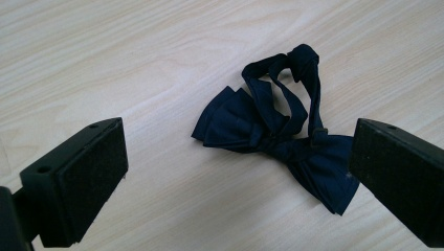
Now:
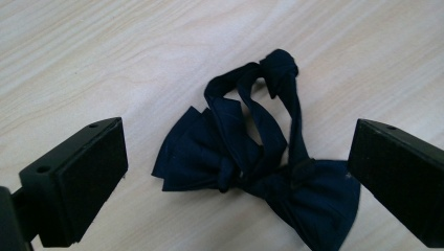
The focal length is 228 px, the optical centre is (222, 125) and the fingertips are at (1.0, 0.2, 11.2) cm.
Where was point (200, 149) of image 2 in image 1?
[235, 117]
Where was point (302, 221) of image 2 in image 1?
[316, 180]
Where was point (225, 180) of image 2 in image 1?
[256, 141]
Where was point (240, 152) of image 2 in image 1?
[270, 118]
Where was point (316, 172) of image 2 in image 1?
[329, 143]
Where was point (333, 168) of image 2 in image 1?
[342, 142]
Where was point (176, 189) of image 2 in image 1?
[214, 146]
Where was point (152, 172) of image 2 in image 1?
[192, 134]
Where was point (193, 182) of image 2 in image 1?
[228, 141]
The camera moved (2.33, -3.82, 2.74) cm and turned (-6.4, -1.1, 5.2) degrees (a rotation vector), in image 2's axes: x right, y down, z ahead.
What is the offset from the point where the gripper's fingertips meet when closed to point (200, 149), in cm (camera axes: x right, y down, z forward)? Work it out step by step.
In image 1: (235, 117)
Lens distortion: small
With the camera's turn undone = (235, 117) rotated by (6.4, 1.1, -5.2) degrees = (238, 90)
Parallax in y = 90 - 149 = -59 px
Pixels from centre = 90 - 125 = -35 px
Depth = (focal length * move down - pixels from centre * move ahead) / parallax = (228 * (-3.82) - (-35) * 2.74) / (-59) = (-870.96 - (-95.9)) / (-59) = -775.06 / (-59) = 13.1 cm
Right of the camera = (x - centre x) * depth / focal length = (200 - 222) * 13.1 / 228 = -1.3 cm
Down from the camera = (y - centre y) * depth / focal length = (149 - 125) * 13.1 / 228 = 1.4 cm
Offset = (right, down, depth) - fingertips = (-1.3, 1.4, 13.1) - (1.0, 0.2, 11.2) = (-2.3, 1.2, 1.9) cm
Between the fingers? no
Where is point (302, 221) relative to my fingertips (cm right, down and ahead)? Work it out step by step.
In image 1: (316, 180)
Lens distortion: small
With the camera's turn undone = (316, 180) rotated by (6.4, 1.1, -5.2) degrees = (323, 145)
Parallax in y = 145 - 221 = -76 px
Pixels from centre = 145 - 125 = 20 px
Depth = (focal length * move down - pixels from centre * move ahead) / parallax = (228 * (-3.82) - 20 * 2.74) / (-76) = (-870.96 - 54.8) / (-76) = -925.76 / (-76) = 12.2 cm
Right of the camera = (x - centre x) * depth / focal length = (302 - 222) * 12.2 / 228 = 4.3 cm
Down from the camera = (y - centre y) * depth / focal length = (221 - 125) * 12.2 / 228 = 5.1 cm
Offset = (right, down, depth) - fingertips = (4.3, 5.1, 12.2) - (1.0, 0.2, 11.2) = (3.3, 4.9, 1.0) cm
Between the fingers? no
